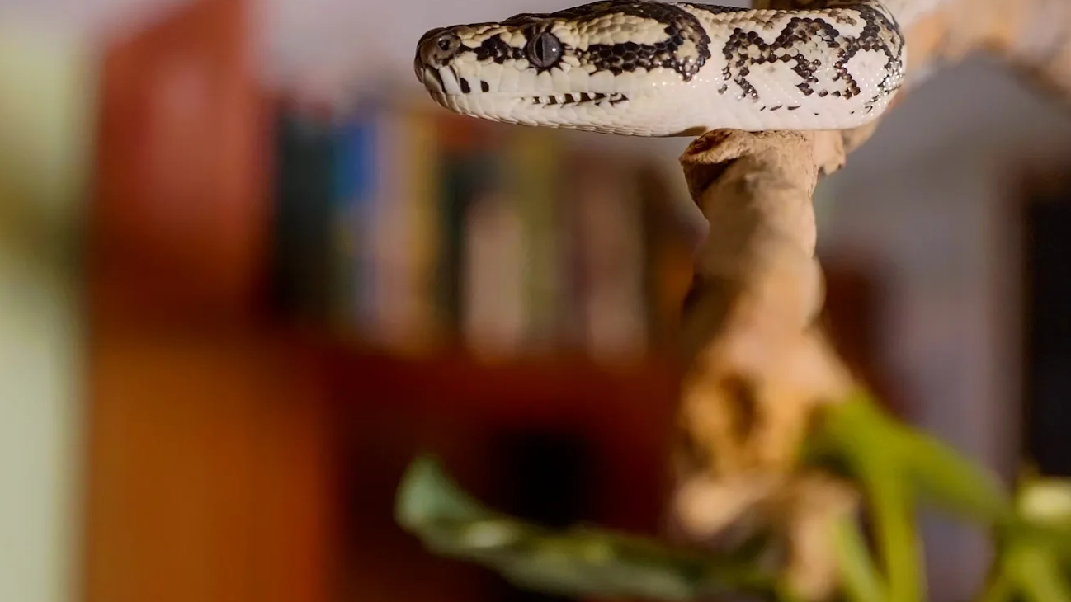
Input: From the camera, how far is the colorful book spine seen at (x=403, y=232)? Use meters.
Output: about 1.47 m
